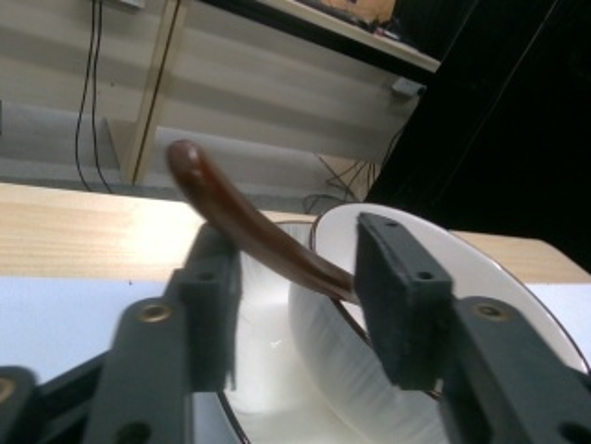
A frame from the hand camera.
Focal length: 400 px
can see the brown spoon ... Yep
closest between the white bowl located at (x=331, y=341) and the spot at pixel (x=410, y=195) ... white bowl located at (x=331, y=341)
